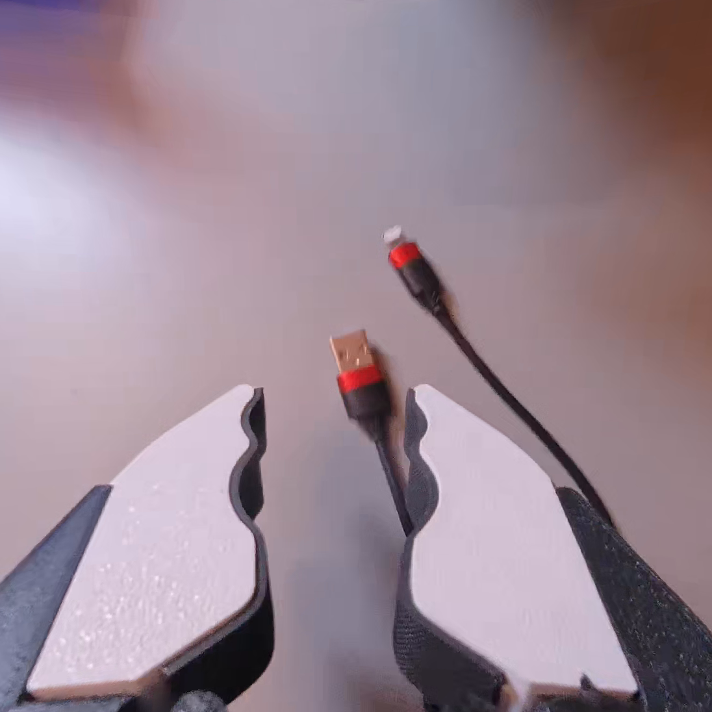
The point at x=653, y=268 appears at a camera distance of 19 cm.
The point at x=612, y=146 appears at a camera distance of 20 cm.
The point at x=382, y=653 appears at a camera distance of 15 cm.
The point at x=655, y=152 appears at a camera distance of 20 cm.
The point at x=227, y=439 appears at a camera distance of 10 cm.
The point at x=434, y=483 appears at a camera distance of 9 cm.
